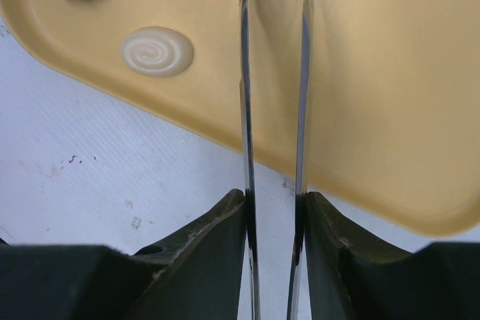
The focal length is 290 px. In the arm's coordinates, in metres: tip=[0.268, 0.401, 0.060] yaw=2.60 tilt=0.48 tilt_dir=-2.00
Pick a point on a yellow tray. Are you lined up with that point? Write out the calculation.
Yellow tray: at (439, 71)
Spot straight below the gripper: (278, 164)
Offset right in the picture ≈ 0.090 m
Offset up in the picture ≈ 0.059 m
Picture right, in the arm's axes = (cos(yaw), sin(yaw)) = (cos(2.60), sin(2.60)) = (-0.857, 0.516)
Picture up, in the arm's axes = (-sin(yaw), cos(yaw)) = (-0.516, -0.857)
Move = offset right · picture right + offset up · picture up = 0.090 · (-0.857, 0.516) + 0.059 · (-0.516, -0.857) = (-0.108, -0.004) m
Target = tip + move = (0.268, 0.401) + (-0.108, -0.004) = (0.160, 0.397) m
Distance to move = √((-0.108)² + (-0.004)²) = 0.108 m
Lined up (within 0.02 m)? 0.108 ≥ 0.02, so no
